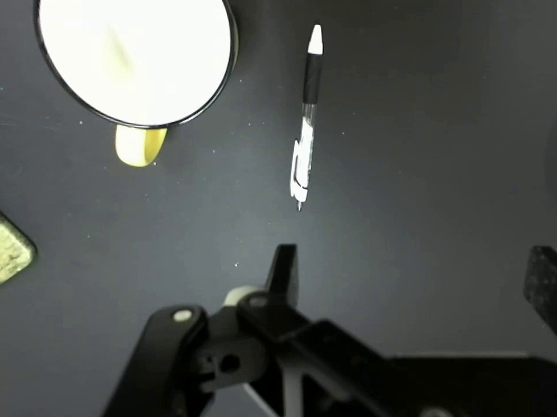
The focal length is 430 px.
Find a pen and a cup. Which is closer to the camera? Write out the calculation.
Pen: at (311, 87), depth ≈ 31.4 cm
Cup: at (138, 144), depth ≈ 24.8 cm
Compare the depths: 24.8 < 31.4
Answer: cup
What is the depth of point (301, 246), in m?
0.367
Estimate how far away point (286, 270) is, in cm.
13.4
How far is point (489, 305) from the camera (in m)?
0.420
